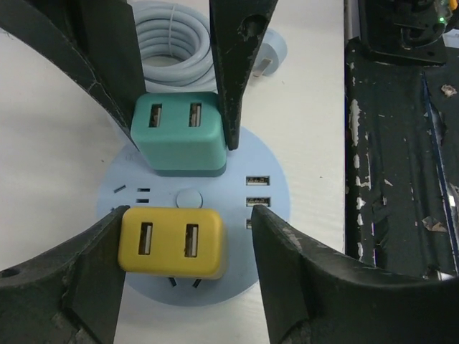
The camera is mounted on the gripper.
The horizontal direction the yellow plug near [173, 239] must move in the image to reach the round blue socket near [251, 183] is right.
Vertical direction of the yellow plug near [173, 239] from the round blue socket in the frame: down
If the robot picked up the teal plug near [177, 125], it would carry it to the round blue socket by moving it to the right in the frame.
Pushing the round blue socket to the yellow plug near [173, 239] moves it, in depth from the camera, closer
